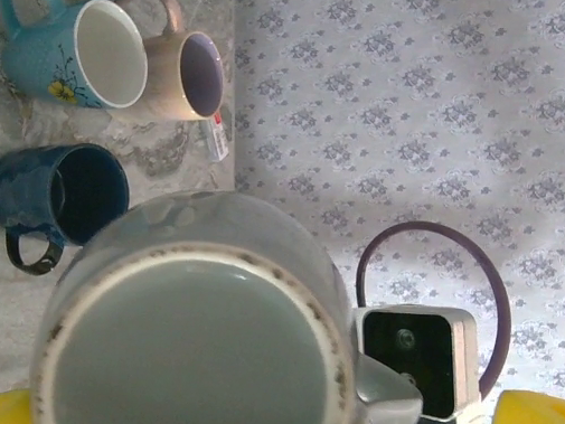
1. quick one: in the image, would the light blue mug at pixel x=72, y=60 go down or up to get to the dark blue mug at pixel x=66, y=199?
down
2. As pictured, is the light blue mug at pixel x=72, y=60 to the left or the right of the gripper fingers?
left
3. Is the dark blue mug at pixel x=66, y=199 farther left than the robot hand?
Yes.
